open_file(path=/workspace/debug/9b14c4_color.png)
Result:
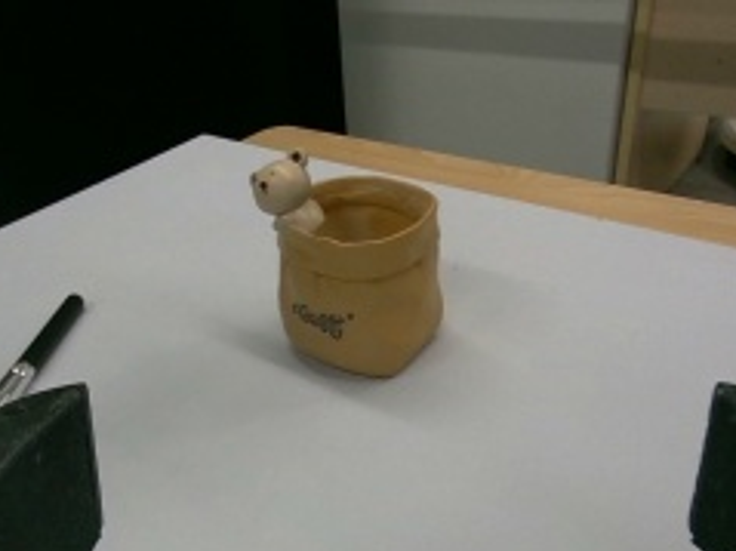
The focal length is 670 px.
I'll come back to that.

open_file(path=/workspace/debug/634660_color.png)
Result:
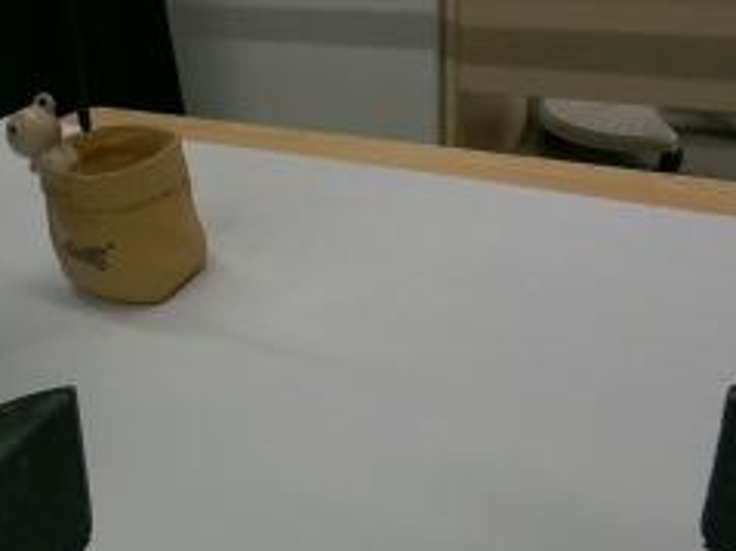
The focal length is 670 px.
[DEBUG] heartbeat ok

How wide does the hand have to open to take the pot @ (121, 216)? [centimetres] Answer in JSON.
{"value_cm": 7.7}
